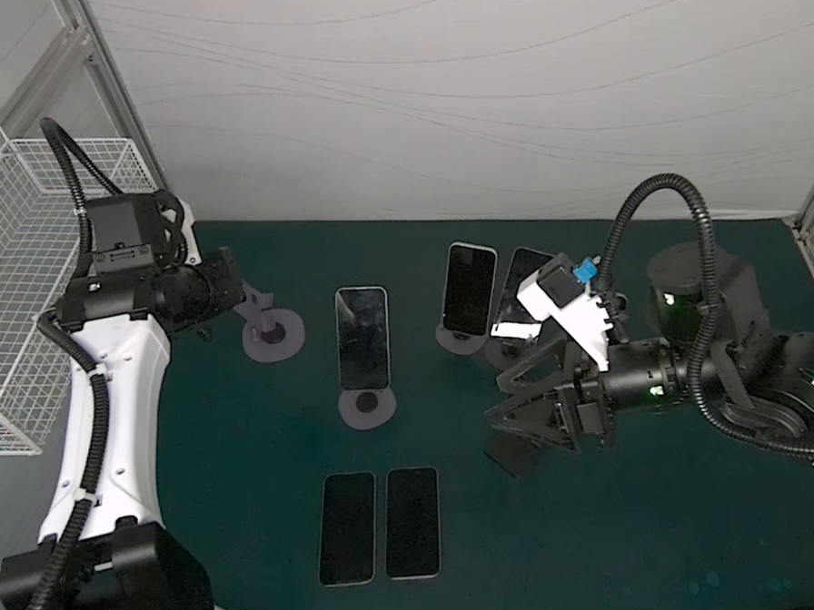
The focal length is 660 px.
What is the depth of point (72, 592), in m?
0.455
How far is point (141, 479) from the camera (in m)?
0.451
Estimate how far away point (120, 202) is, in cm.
59.5
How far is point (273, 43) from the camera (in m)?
0.998
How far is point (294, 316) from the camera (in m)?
0.934
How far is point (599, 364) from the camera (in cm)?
52.3
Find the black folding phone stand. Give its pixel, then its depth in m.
(518, 454), 0.934 m
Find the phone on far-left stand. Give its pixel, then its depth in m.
(362, 324), 0.935 m
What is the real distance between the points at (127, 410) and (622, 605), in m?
0.641
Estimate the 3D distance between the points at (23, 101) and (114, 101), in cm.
21.2
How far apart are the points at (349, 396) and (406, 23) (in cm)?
55.7
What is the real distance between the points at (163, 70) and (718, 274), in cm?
90.6
